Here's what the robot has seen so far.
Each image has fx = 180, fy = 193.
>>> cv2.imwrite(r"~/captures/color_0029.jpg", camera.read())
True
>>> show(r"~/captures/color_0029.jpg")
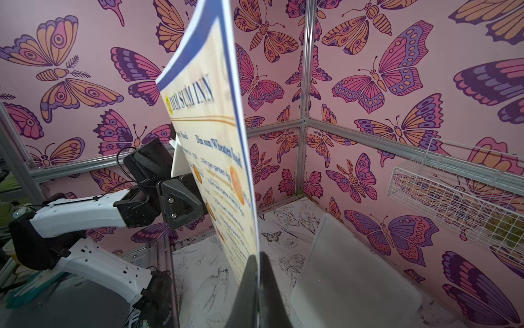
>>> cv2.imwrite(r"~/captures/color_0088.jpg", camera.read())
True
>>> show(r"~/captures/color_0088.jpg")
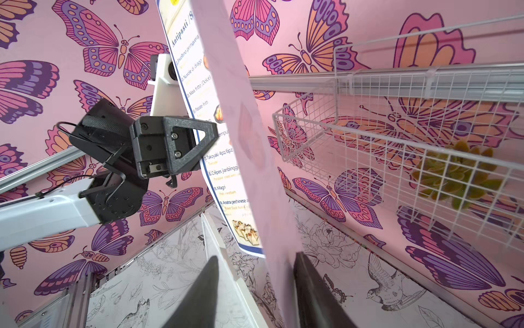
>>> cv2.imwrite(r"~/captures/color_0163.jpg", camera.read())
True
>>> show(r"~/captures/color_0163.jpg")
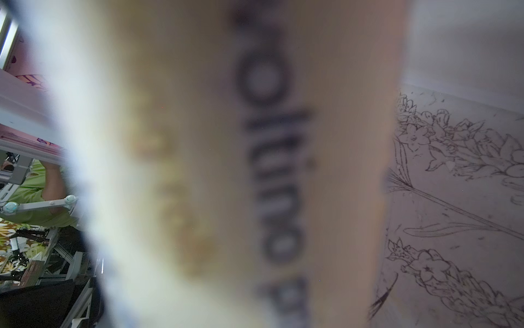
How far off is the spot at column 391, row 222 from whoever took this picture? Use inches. about 5.8 in
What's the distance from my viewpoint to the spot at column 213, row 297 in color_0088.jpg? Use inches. about 3.2 in
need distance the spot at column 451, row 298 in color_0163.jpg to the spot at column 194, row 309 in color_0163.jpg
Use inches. about 6.2 in
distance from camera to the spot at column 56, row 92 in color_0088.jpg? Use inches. about 20.0 in
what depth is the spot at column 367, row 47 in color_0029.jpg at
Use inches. about 24.7 in
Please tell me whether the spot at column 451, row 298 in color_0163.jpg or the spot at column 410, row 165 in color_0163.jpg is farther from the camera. the spot at column 410, row 165 in color_0163.jpg
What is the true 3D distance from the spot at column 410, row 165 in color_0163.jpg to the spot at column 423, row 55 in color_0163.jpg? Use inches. about 4.0 in
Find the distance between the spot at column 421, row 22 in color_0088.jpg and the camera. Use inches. about 9.4 in
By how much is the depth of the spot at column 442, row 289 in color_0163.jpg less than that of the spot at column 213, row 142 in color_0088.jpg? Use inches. 3.2 in
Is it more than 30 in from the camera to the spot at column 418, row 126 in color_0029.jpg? no
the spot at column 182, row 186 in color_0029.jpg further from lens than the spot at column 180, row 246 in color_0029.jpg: no
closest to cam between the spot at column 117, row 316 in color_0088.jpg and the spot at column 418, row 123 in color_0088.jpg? the spot at column 418, row 123 in color_0088.jpg
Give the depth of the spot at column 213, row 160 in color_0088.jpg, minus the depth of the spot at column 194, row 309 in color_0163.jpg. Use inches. 5.9 in
